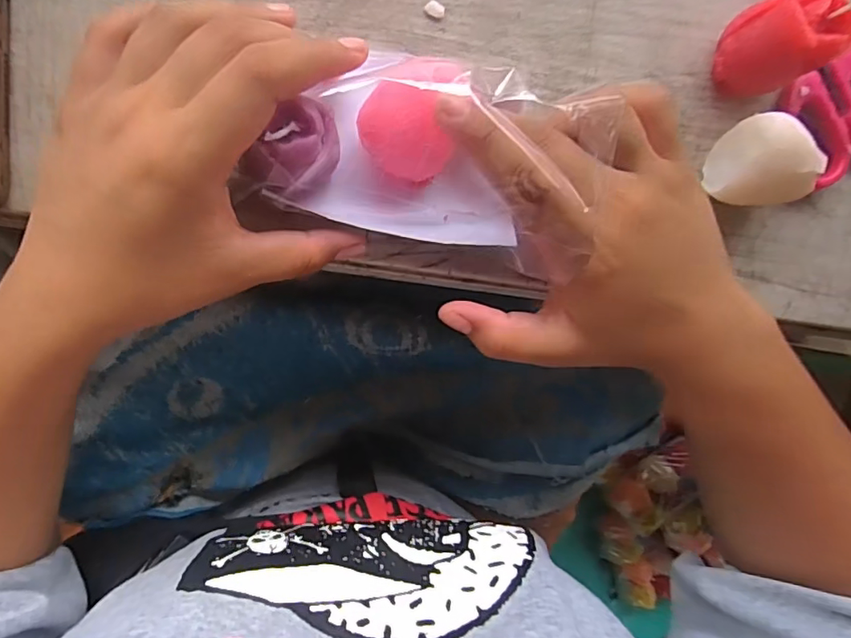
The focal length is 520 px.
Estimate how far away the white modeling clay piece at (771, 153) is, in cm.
22.7
